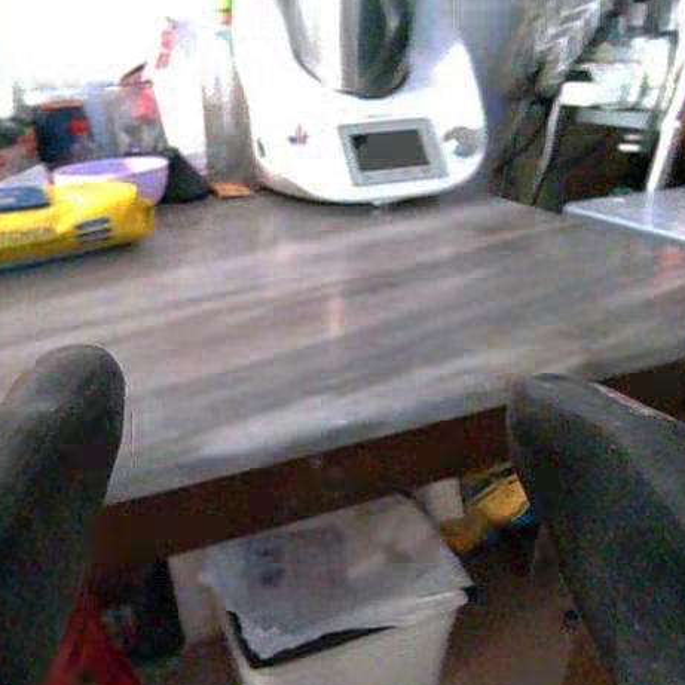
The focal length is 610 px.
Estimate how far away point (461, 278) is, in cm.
48.7
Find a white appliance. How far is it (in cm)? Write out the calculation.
Pixel: (360, 85)
Edges: (245, 98), (480, 98)
Span in pixels = 480 - 245 = 235 px
Actual span: about 28.9 cm
Distance = focal length * actual span / span in pixels = 610 * 28.9 / 235 = 75.0 cm
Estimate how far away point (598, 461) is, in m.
0.08
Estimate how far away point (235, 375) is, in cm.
36.6
